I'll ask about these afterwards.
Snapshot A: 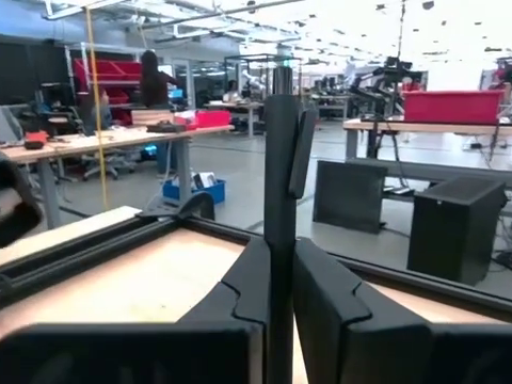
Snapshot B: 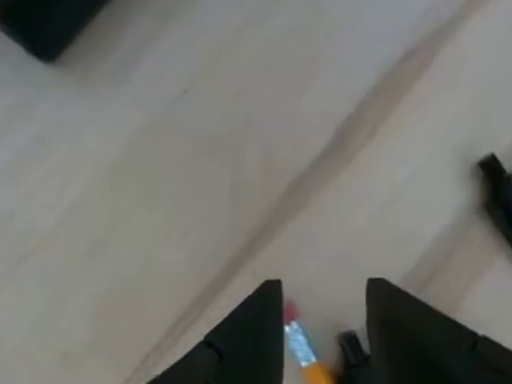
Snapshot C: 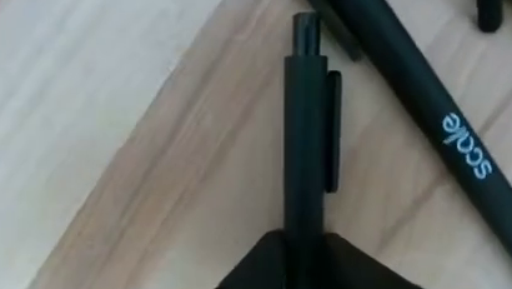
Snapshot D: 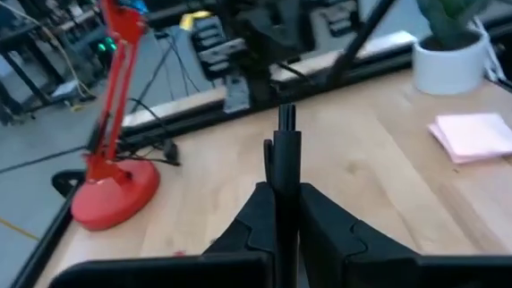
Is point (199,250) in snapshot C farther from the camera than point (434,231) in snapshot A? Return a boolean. False
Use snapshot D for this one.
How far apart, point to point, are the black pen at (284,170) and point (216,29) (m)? 0.26 m.
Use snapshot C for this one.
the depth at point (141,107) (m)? 0.07 m.
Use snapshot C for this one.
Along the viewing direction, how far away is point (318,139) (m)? 0.08 m.
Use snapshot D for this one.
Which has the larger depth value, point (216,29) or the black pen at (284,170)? Point (216,29).
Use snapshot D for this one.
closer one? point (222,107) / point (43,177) Point (222,107).
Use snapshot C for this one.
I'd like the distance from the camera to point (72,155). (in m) 0.08 m.
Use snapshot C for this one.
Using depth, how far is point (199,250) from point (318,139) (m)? 0.03 m.
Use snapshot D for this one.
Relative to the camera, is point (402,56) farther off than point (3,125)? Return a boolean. False
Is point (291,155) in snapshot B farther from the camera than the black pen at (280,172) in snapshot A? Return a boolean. True
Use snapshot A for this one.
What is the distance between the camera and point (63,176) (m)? 3.70 m.
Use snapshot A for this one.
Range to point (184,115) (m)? 2.75 m.
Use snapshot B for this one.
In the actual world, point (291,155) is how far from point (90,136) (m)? 0.06 m.
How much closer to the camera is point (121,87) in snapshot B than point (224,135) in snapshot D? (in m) 0.40 m.
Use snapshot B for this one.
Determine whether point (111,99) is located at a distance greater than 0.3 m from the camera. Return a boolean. False
